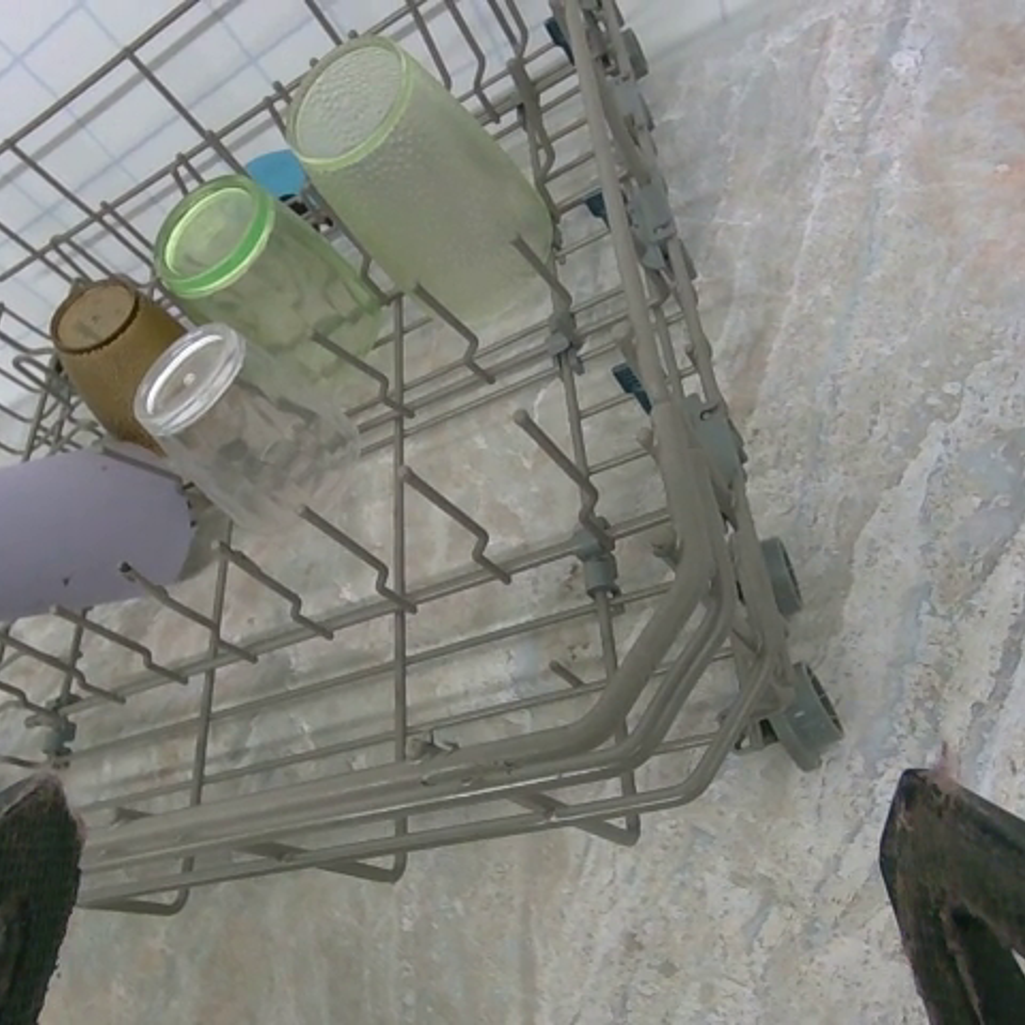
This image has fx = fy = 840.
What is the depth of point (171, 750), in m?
0.431
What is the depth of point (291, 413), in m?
0.364
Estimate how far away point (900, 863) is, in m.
0.091
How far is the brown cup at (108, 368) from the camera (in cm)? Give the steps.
Real size ≈ 7.2 cm
Endpoints: (98, 419), (126, 285)
Size in pixels = √((126 - 98)² + (419 - 285)²) = 137 px
Distance from the camera = focal length · real size / size in pixels = 840 · 7.2 / 137 = 44.1 cm
